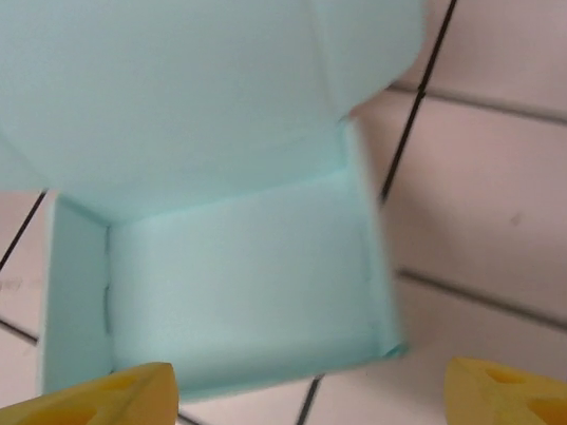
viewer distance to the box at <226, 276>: 0.215 metres
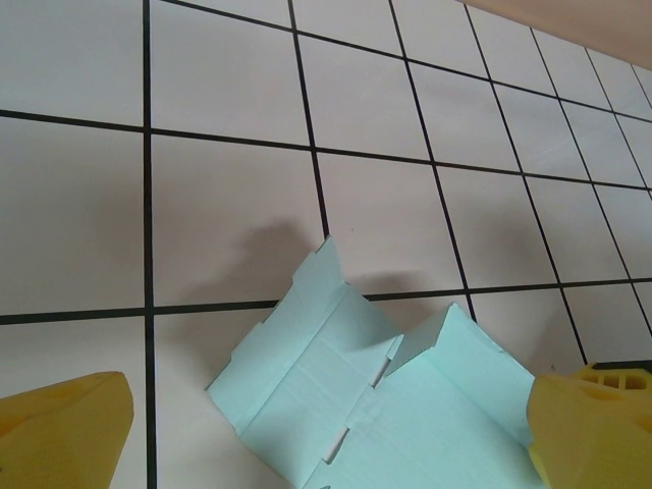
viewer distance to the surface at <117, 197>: 0.201 metres
